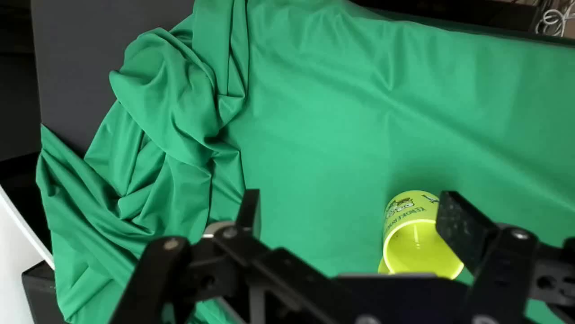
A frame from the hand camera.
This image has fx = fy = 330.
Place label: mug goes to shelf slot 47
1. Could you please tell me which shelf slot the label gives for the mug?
Slot 47
2. Which has the larger distance to the camera, the mug seen at (411, 234) or pixel (543, 69)?
the mug seen at (411, 234)
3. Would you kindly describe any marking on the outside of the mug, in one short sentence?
It has dark printed lettering and small graphics on its side.
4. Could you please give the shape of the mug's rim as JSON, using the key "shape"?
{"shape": "round"}
5. So how far is the mug seen at (411, 234) from pixel (373, 226)? Answer in m.
0.052 metres or so.
6. Estimate the camera's range to pixel (264, 73). Answer in m.
0.472 metres, roughly.
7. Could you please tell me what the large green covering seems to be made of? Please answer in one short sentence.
It seems to be made of fabric.
